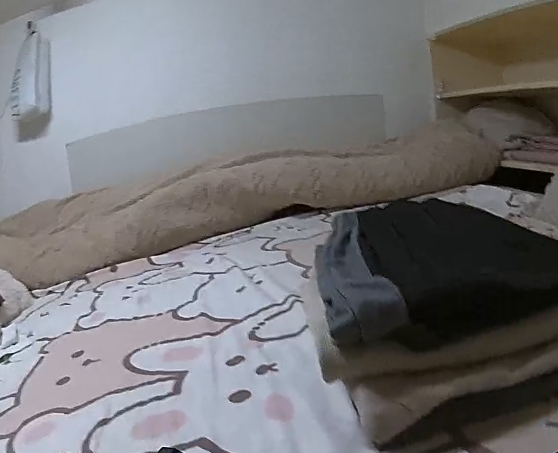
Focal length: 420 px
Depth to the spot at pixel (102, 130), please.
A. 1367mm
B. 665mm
A
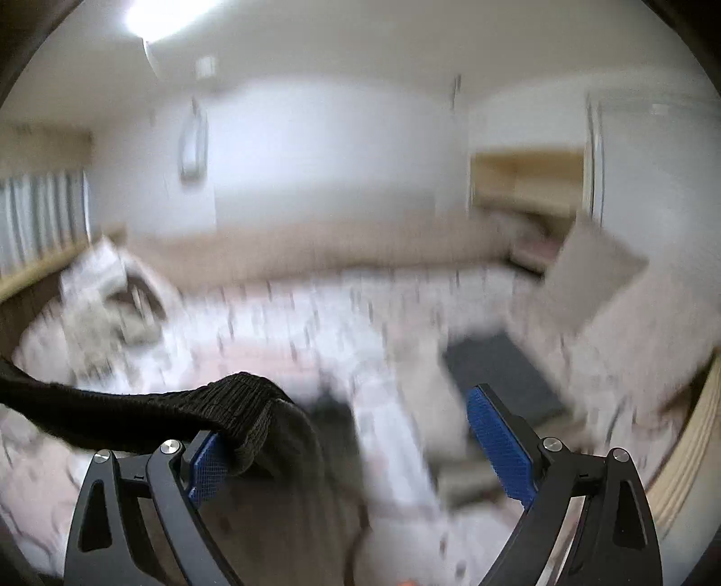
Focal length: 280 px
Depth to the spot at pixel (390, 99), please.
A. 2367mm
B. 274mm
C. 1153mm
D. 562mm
C
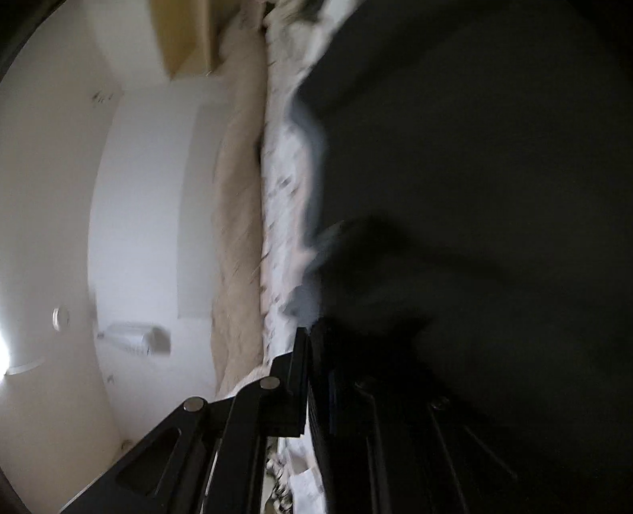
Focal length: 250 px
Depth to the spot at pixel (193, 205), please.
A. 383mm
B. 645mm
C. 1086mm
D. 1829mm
C
